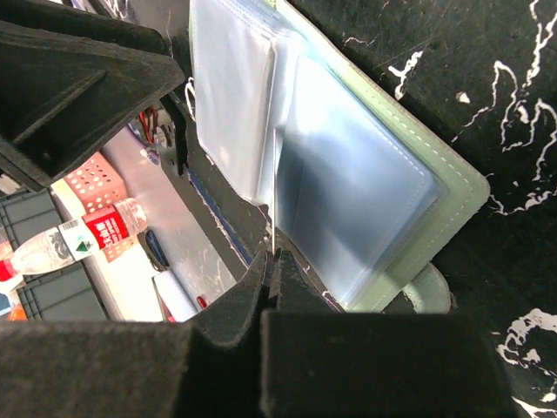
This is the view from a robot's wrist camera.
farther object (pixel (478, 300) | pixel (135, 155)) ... pixel (135, 155)
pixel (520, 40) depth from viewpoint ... 8 cm
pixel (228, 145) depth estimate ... 19 cm
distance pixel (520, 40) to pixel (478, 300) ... 8 cm
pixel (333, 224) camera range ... 15 cm
